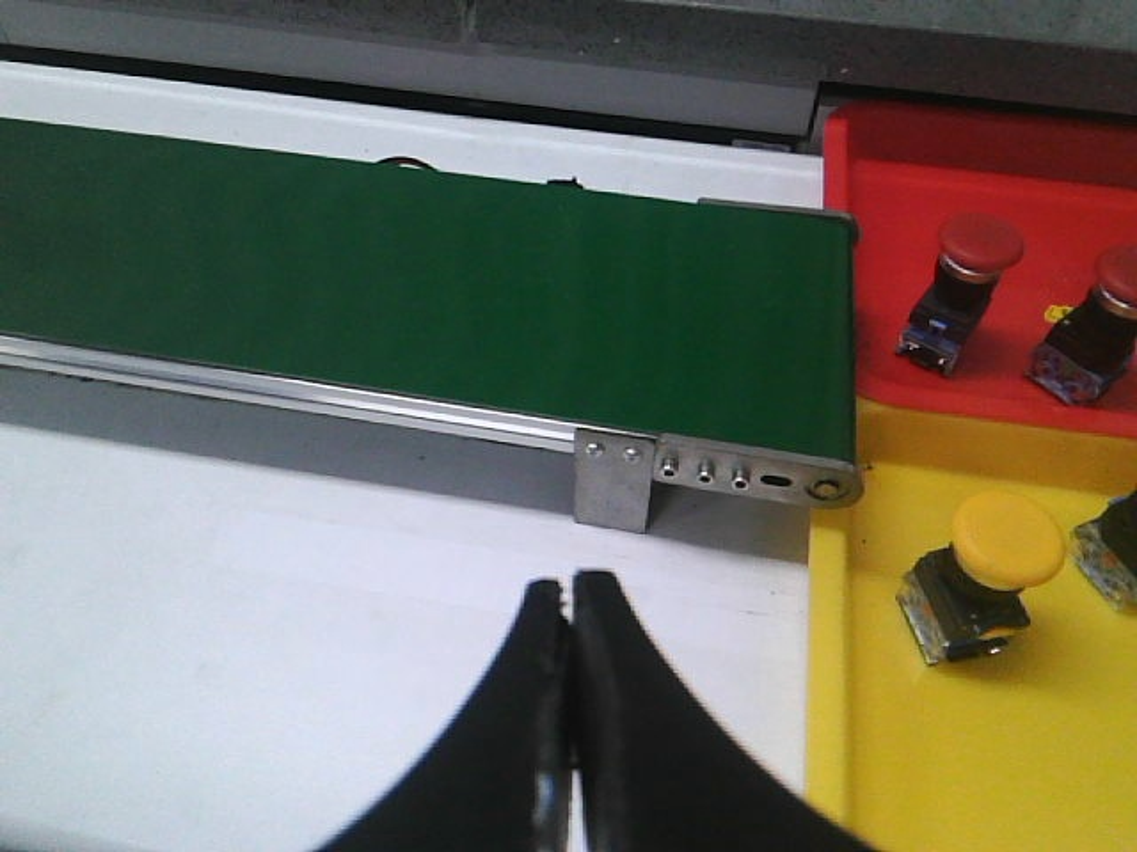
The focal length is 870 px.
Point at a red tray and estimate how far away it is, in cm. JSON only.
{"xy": [889, 249], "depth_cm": 51.6}
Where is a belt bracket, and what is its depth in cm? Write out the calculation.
Location: (617, 485)
Opposite edges: (574, 476), (650, 485)
Apparent size = √((650 − 574)² + (485 − 476)²) = 77 px
True size ≈ 3.3 cm
Distance from the camera = focal length × true size ÷ apparent size = 870 × 3.3 ÷ 77 = 37.3 cm
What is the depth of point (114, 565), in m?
0.39
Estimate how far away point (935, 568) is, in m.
0.34
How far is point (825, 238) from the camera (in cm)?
41.8
